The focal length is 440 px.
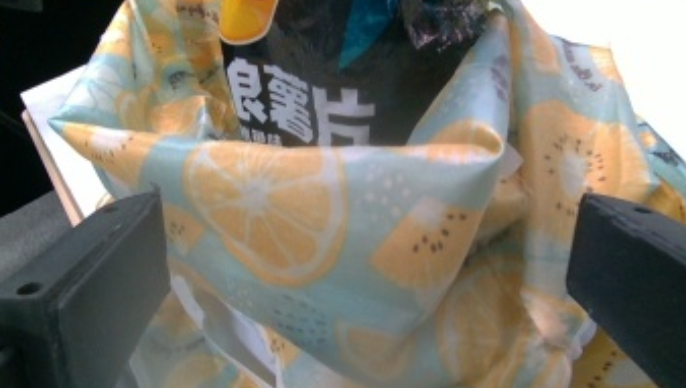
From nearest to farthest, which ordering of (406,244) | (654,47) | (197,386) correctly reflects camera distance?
(406,244)
(197,386)
(654,47)

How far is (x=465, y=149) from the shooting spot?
90 millimetres

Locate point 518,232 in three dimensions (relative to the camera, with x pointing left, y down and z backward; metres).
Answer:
(-0.050, 0.011, -0.129)

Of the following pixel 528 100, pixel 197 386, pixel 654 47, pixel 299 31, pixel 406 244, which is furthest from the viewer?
pixel 654 47

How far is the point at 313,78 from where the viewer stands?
4.61 inches

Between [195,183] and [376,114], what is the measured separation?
0.165 feet

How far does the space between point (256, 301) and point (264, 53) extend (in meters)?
0.069

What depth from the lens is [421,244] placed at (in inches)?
3.62

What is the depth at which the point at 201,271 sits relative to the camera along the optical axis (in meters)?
0.129

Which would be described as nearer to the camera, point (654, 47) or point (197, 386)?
point (197, 386)

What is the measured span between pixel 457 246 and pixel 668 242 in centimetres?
3.5

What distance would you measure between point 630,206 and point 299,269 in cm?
7.0

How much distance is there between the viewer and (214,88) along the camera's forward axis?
27.6 cm

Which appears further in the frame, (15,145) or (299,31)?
(15,145)

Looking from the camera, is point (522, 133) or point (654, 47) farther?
point (654, 47)

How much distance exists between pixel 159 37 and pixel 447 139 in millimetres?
213

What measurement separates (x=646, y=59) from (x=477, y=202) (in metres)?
0.337

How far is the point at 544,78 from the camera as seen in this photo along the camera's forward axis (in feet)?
0.455

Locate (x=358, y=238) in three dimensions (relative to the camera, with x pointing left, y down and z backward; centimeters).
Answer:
(-0.3, 1.0, -9.6)

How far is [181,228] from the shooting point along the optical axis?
0.118m

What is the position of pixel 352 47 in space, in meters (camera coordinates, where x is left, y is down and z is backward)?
(-0.002, -0.036, -0.108)

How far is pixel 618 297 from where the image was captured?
0.082 m

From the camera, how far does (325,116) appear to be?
0.397 ft
